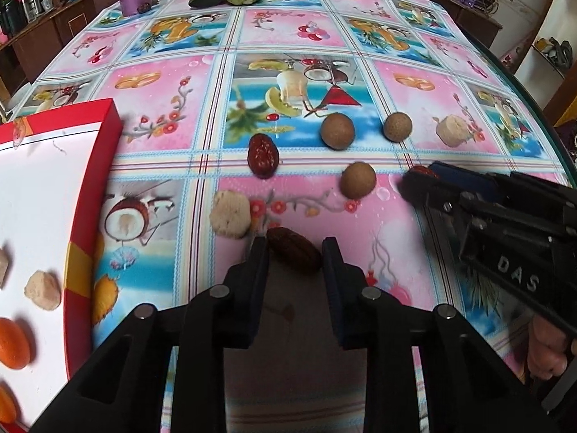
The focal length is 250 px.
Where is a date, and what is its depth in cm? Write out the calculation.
Location: (294, 249)
Edges: (285, 265), (302, 235)
Apparent span = √((302 − 285)² + (265 − 235)²) = 34 px
Physical span ≈ 1.7 cm
Distance from the camera = focal length × physical span ÷ apparent span = 250 × 1.7 ÷ 34 = 12.5 cm
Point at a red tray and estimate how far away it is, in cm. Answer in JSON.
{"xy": [87, 198], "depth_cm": 11.0}
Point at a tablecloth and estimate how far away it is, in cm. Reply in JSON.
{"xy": [418, 142], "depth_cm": 18.6}
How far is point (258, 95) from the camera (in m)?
0.196
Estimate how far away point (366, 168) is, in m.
0.139
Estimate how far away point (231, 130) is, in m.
0.172
